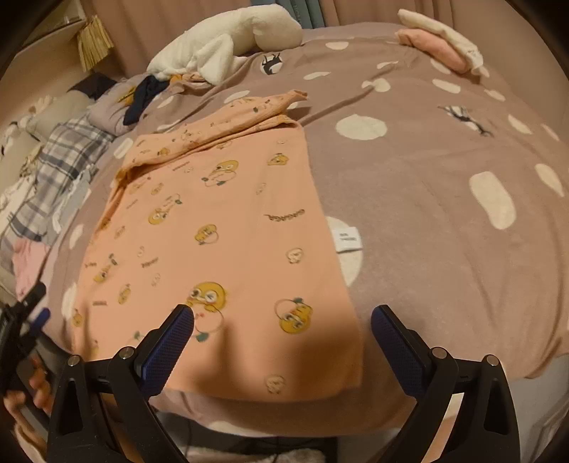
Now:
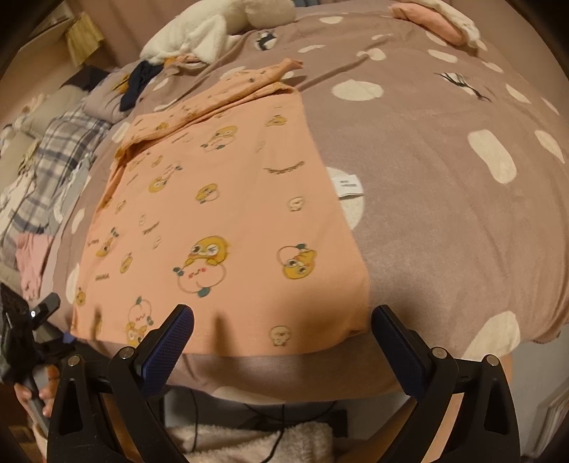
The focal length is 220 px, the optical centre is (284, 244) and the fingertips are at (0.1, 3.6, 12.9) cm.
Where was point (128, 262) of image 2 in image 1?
[127, 293]
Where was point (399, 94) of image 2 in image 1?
[402, 132]
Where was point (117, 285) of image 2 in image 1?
[115, 315]
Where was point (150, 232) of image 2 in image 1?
[149, 267]
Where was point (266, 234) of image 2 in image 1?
[264, 285]
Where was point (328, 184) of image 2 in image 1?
[328, 236]
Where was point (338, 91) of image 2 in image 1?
[341, 127]
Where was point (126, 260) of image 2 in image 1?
[124, 290]
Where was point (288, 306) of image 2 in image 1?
[283, 356]
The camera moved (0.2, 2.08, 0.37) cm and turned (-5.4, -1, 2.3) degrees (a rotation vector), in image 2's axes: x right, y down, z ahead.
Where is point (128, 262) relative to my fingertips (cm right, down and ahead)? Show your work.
Match in image 1: (127, 293)
Lens distortion: too large to triangulate
Estimated depth ≈ 17.9 cm
Right of the camera ≈ -15.4 cm
Down from the camera ≈ 1.7 cm
Offset = (right, down, depth) - fingertips = (-15.4, 1.7, 17.9) - (0.1, 3.6, 12.9) = (-15.5, -1.9, 5.0) cm
Would closing now pinch that exact spot? no
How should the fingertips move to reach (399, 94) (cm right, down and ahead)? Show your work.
Match in image 1: (402, 132)
Lens distortion: too large to triangulate
Estimated depth ≈ 18.7 cm
Right of the camera ≈ 13.5 cm
Down from the camera ≈ -17.7 cm
Offset = (right, down, depth) - fingertips = (13.5, -17.7, 18.7) - (0.1, 3.6, 12.9) = (13.4, -21.3, 5.8) cm
Would closing now pinch that exact spot? no
